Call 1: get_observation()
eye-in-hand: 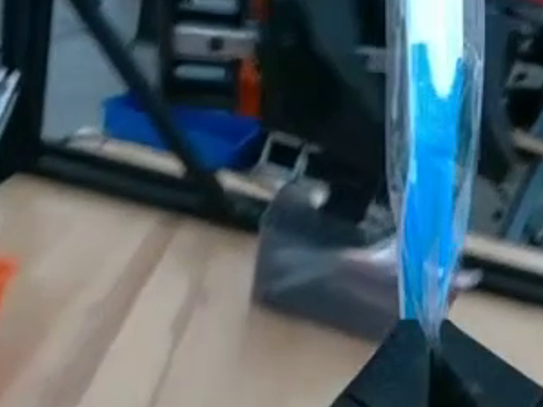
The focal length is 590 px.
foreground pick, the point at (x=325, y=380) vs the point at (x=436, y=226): The point at (x=436, y=226)
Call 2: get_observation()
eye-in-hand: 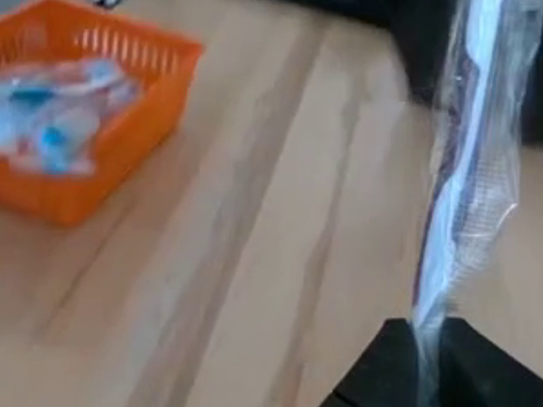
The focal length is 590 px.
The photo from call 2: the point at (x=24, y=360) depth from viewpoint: 26.8 cm
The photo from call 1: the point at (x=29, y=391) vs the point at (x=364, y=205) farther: The point at (x=364, y=205)
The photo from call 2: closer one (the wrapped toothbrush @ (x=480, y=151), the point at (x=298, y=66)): The wrapped toothbrush @ (x=480, y=151)
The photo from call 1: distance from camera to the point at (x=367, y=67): 21.1 cm
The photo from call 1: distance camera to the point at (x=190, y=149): 65.9 cm
